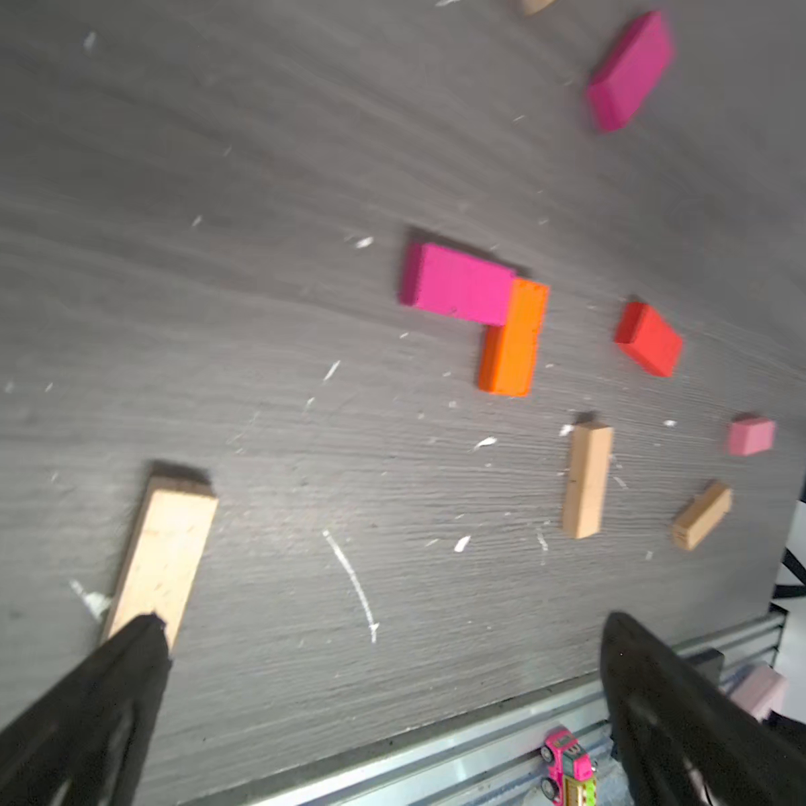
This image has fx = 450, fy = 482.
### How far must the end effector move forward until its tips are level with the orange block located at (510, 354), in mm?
about 167 mm

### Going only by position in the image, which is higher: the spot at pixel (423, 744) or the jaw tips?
the jaw tips

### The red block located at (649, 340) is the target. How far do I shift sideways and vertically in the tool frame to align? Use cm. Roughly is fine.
19 cm to the right, 3 cm down

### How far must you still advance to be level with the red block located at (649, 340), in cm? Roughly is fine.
about 23 cm

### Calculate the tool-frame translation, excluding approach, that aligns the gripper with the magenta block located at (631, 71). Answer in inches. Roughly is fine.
6 in to the right, 5 in up

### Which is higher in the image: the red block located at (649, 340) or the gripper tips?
the red block located at (649, 340)

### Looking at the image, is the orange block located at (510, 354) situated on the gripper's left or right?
right

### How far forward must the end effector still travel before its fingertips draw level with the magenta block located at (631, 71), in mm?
about 245 mm

